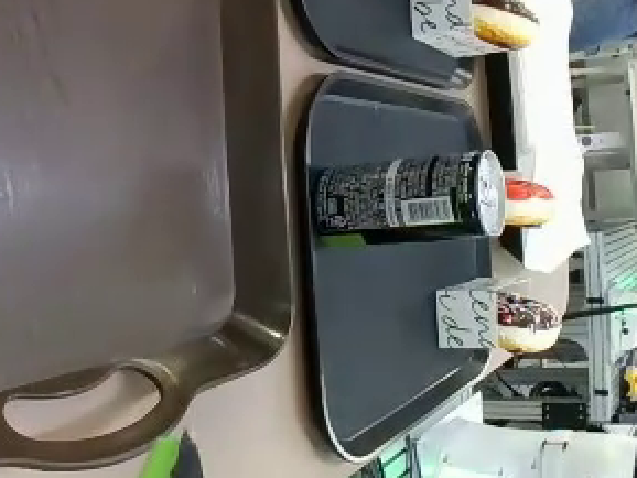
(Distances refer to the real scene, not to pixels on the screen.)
Euclidean distance pixel (428, 331) to pixel (525, 395)	213.9 cm
depth of pixel (486, 142)	81.8 cm
proximity winner pixel (245, 296) vs pixel (369, 241)	pixel (245, 296)
pixel (563, 384) depth value	257.1 cm
camera range to pixel (525, 395)	266.3 cm
camera range to pixel (411, 267)	64.4 cm
